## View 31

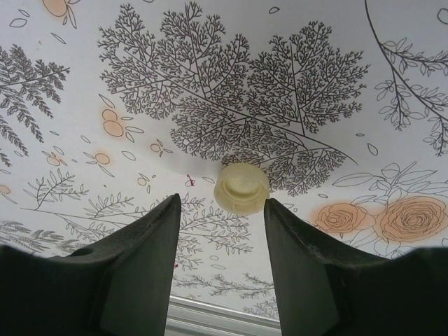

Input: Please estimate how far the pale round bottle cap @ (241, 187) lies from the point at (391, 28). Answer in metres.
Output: 0.098 metres
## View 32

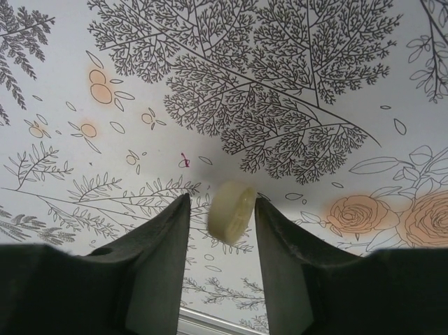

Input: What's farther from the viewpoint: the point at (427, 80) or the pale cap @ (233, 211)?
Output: the pale cap @ (233, 211)
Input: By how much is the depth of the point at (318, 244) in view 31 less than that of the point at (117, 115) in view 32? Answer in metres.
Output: 0.055 metres
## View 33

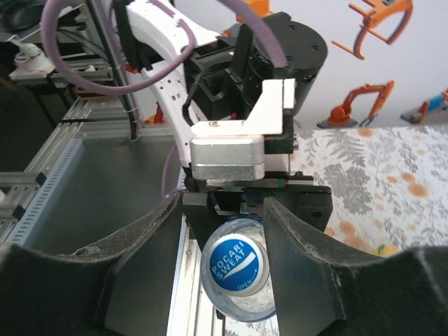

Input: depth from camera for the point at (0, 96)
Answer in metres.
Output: 2.249 metres
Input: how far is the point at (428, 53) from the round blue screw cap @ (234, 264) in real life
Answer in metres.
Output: 0.828 metres
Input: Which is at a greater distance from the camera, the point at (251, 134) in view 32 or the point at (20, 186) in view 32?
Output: the point at (20, 186) in view 32
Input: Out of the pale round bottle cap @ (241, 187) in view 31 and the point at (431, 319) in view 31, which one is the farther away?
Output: the pale round bottle cap @ (241, 187) in view 31
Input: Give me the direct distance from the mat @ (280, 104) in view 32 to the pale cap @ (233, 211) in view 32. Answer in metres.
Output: 0.056 metres
